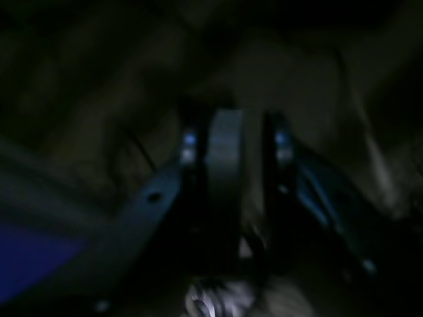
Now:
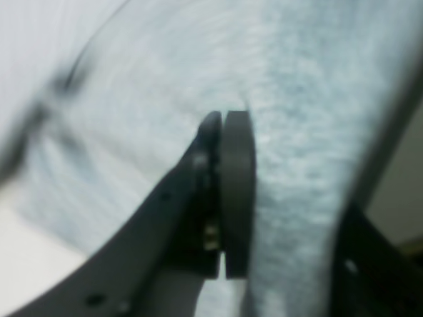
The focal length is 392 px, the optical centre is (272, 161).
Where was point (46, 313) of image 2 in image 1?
on the gripper
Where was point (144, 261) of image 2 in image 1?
on the gripper
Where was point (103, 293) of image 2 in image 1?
on the gripper
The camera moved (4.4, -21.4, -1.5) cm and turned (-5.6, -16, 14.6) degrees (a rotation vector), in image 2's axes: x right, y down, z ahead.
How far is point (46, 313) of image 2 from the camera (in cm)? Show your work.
In image 1: it moves with the camera, so can't triangulate
Depth ~ 5.4 cm
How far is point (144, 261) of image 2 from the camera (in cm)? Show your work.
In image 1: it moves with the camera, so can't triangulate
Depth ~ 6.5 cm
